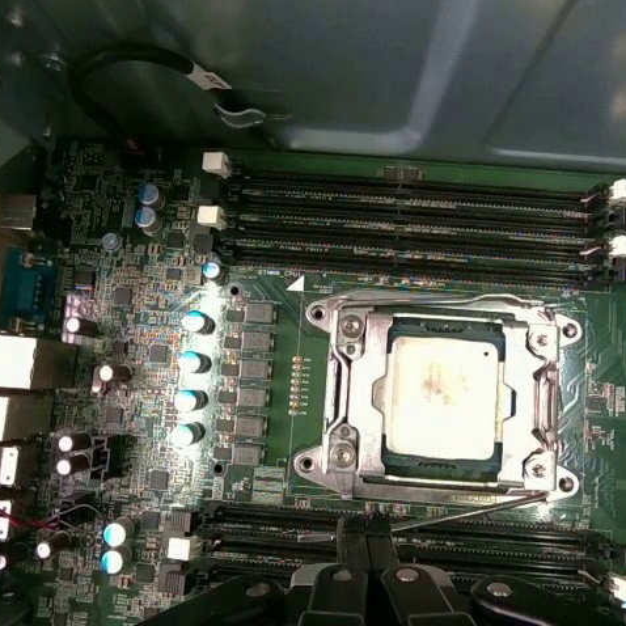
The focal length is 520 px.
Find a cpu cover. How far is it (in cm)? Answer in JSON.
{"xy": [352, 392], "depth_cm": 18.7}
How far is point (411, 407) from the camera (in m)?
0.184
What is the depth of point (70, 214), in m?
0.202
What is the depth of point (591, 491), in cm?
18.7
